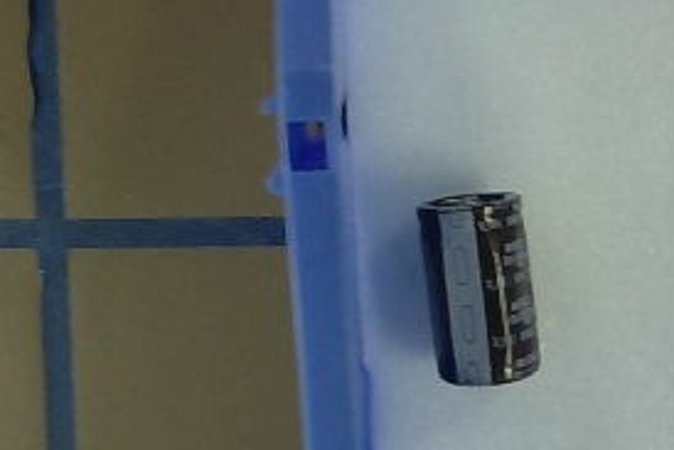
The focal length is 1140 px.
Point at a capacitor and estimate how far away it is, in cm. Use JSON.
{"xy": [473, 232], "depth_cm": 34.3}
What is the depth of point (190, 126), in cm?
36.9
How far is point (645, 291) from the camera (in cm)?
35.9
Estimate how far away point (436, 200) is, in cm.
35.8
